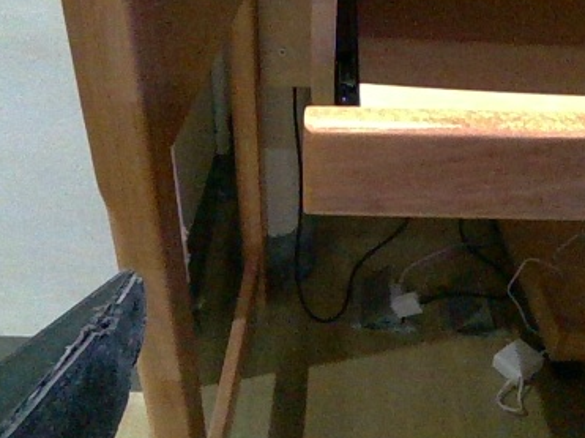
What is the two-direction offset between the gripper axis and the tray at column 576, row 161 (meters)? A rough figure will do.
Right: 0.09 meters, down: 0.05 meters
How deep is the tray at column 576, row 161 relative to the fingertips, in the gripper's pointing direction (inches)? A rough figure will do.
6 inches
